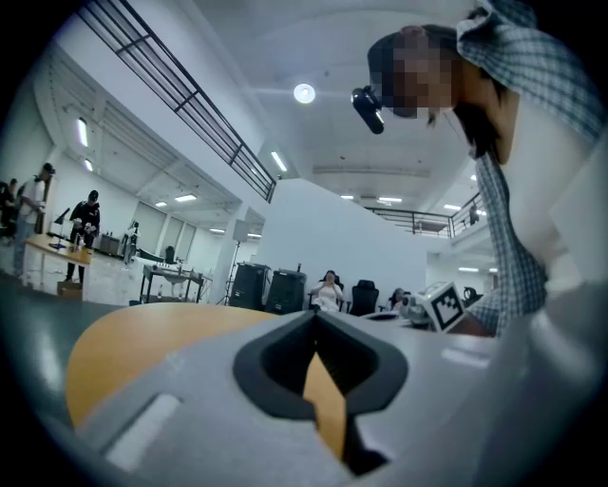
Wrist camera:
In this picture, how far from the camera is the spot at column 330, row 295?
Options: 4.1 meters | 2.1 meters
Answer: 2.1 meters
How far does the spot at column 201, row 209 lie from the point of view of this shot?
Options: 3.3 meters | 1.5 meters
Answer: 3.3 meters
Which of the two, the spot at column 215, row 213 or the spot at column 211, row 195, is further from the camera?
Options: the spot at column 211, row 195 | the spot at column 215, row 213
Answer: the spot at column 215, row 213
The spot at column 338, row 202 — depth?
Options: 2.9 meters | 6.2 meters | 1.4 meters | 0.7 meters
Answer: 2.9 meters
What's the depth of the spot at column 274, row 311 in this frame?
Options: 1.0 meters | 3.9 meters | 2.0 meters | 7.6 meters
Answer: 2.0 meters
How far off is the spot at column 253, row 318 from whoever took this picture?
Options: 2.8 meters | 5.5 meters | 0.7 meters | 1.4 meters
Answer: 0.7 meters
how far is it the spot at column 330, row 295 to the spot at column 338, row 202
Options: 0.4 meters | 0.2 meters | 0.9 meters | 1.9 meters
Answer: 1.9 meters
